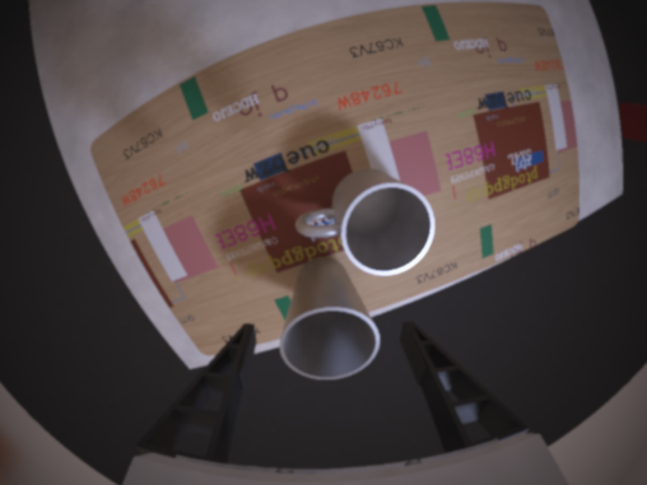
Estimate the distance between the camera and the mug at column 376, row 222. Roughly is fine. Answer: About 12 inches.
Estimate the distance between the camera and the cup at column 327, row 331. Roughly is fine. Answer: About 11 inches.
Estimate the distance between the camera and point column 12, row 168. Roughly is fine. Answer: About 28 inches.
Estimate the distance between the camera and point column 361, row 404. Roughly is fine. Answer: About 52 inches.
